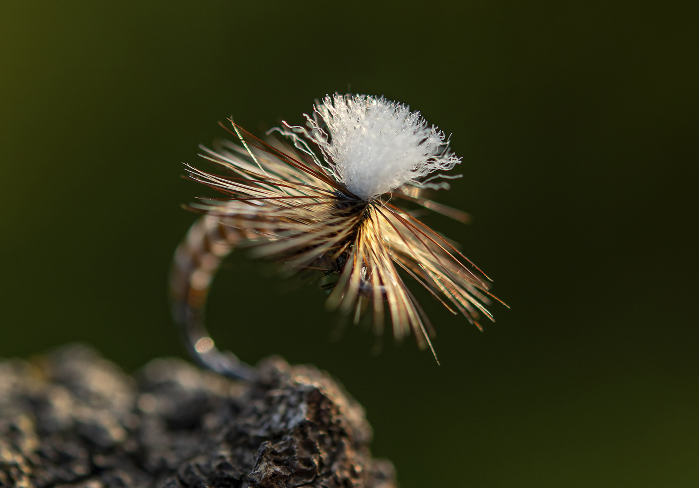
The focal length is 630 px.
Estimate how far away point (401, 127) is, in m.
0.024
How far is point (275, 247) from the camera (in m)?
0.026
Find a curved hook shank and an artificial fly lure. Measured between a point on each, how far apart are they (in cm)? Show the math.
Curved hook shank: pixel (197, 289), depth ≈ 3.4 cm
Artificial fly lure: pixel (332, 220), depth ≈ 2.5 cm
Difference across the image ≈ 0.8 cm
Depth difference = 3.4 - 2.5 = 0.9 cm
Total distance = sqrt(difference across the image^2 + depth difference^2) = sqrt(0.8^2 + 0.9^2) = 1.2 cm
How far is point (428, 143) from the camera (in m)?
0.025
